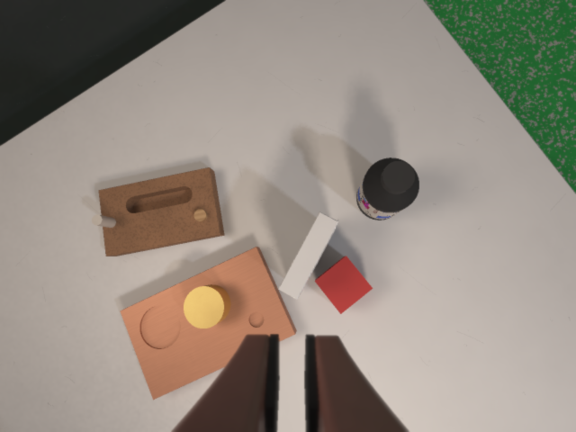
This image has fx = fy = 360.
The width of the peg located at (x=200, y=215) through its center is 1.5 centimeters.
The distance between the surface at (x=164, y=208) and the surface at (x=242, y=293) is 14.9 centimeters.
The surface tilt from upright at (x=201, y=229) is 90 degrees.
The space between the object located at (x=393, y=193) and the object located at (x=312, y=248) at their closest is 4.2 centimeters.
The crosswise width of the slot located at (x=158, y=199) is 2.2 centimeters.
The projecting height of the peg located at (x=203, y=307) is 3.1 centimeters.
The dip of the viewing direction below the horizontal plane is 81 degrees.
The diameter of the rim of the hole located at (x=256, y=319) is 1.8 centimeters.
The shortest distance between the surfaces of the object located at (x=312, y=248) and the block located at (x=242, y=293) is 1.6 centimeters.
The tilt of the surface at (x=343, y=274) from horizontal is 0 degrees.
